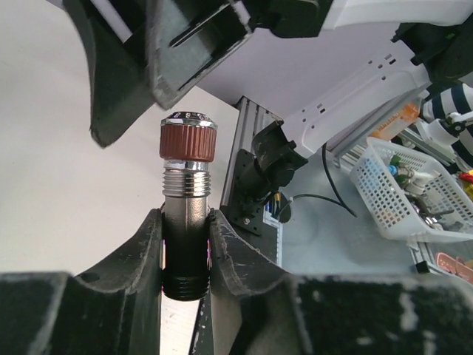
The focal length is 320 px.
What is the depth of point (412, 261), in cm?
73.9
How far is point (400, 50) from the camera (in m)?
0.413
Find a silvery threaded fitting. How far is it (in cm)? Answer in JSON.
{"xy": [188, 129], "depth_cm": 12.8}
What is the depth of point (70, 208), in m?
0.441
